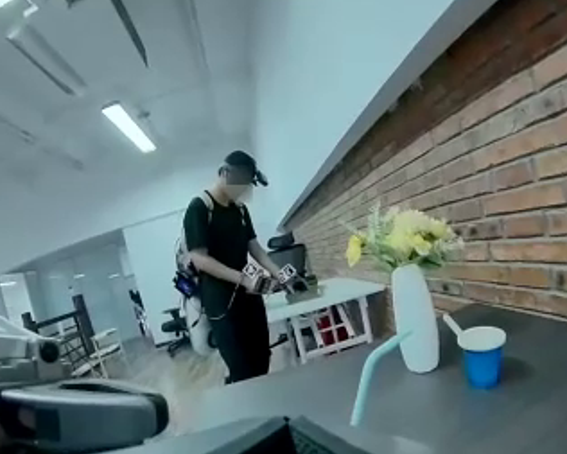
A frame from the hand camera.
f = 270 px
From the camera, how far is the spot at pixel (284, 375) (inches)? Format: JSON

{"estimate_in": 21.9}

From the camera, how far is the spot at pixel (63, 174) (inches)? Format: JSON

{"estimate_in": 158.3}

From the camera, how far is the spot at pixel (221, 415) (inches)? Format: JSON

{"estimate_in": 17.3}

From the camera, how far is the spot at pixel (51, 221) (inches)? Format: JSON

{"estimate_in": 154.6}

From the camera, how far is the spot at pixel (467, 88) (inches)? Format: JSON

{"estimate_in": 23.0}

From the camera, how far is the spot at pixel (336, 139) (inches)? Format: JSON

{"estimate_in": 45.5}

